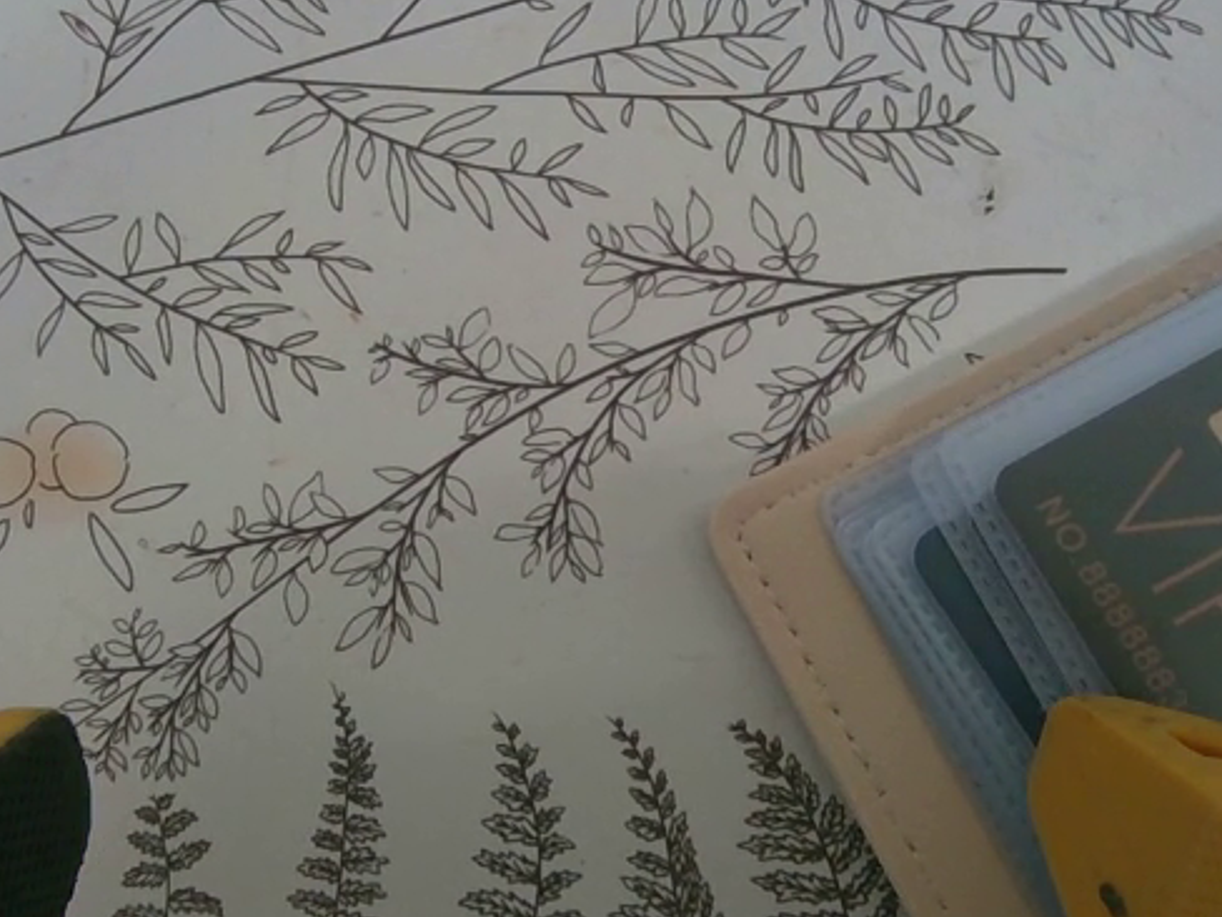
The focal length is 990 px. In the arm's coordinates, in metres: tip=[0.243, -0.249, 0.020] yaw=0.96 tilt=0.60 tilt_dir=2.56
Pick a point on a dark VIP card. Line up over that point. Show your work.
Dark VIP card: pixel (1173, 537)
Where the gripper would land: (559, 728)
Error right in the image ≈ 0.060 m
Error up in the image ≈ 0.019 m
Image right, in the arm's axes = (cos(yaw), sin(yaw)) = (cos(0.96), sin(0.96)) = (0.574, 0.819)
Image up, in the arm's axes = (-sin(yaw), cos(yaw)) = (-0.819, 0.574)
Move = error right * image right + error up * image up = 0.060 * (0.574, 0.819) + 0.019 * (-0.819, 0.574) = (0.019, 0.060) m
New position = tip + move = (0.243, -0.249) + (0.019, 0.060) = (0.262, -0.189) m
Distance to move = sqrt(0.019^2 + 0.060^2) = 0.063 m
Lined up before moving (within 0.02 m)? 0.063 >= 0.02, so no
